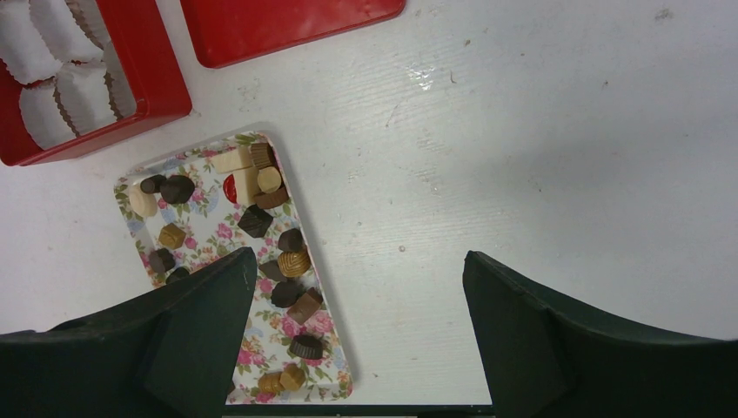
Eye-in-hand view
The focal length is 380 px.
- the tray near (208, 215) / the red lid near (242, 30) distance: 19 centimetres
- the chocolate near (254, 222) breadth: 3 centimetres
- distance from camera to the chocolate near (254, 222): 37 centimetres
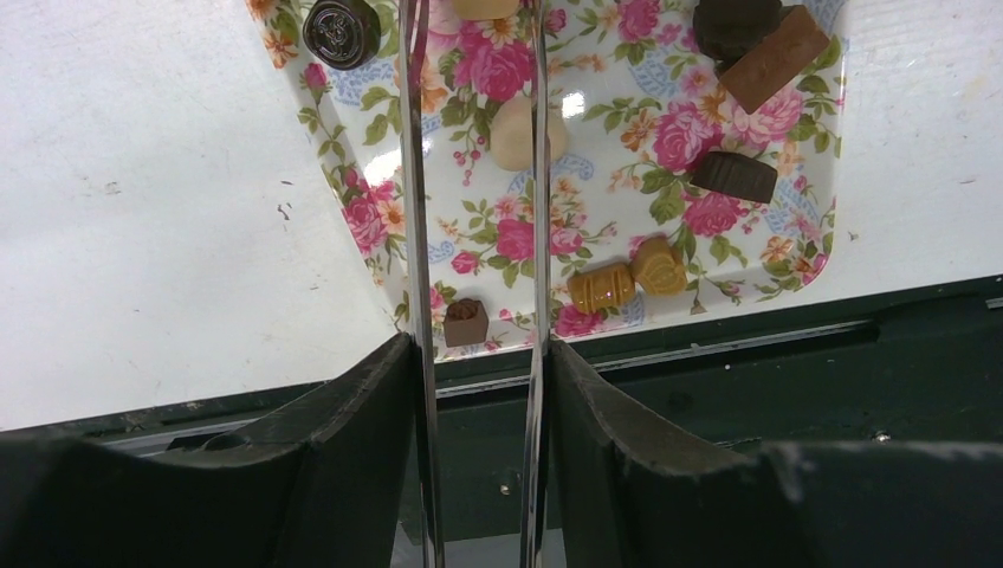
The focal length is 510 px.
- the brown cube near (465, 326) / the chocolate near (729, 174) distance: 14 centimetres
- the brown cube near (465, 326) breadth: 2 centimetres
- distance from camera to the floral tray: 21 centimetres
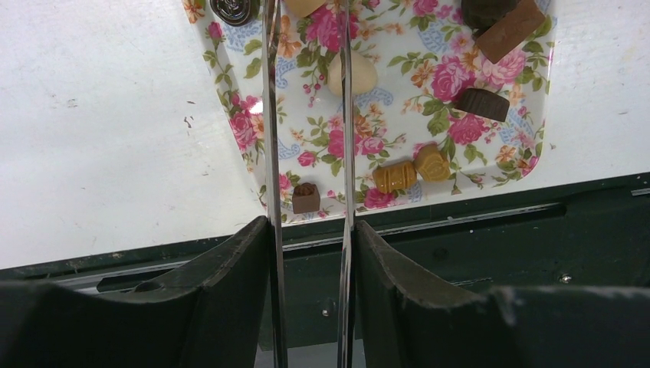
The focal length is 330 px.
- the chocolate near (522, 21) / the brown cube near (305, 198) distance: 18 centimetres
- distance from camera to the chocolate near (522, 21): 19 centimetres
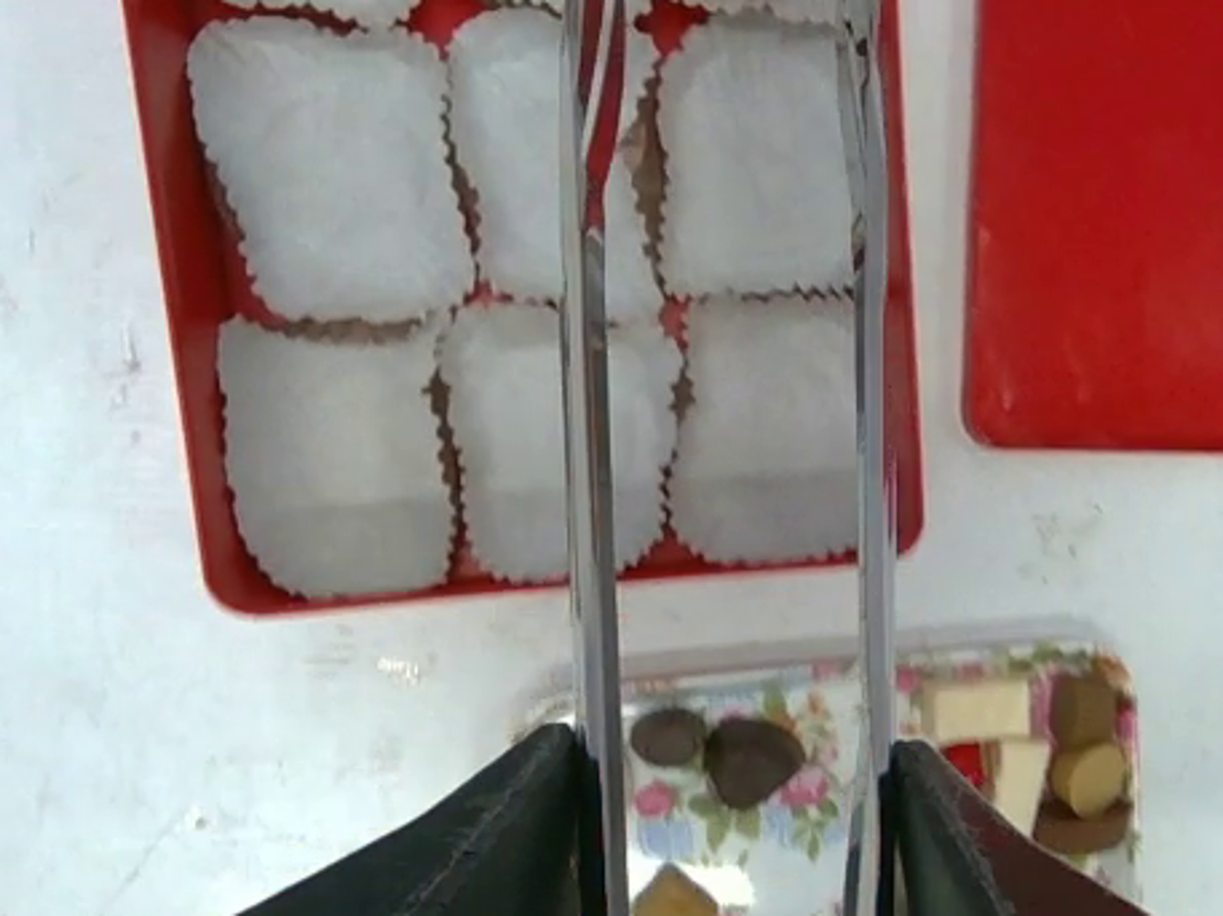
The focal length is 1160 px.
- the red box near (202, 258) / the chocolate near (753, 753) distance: 22 centimetres
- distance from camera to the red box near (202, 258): 32 centimetres
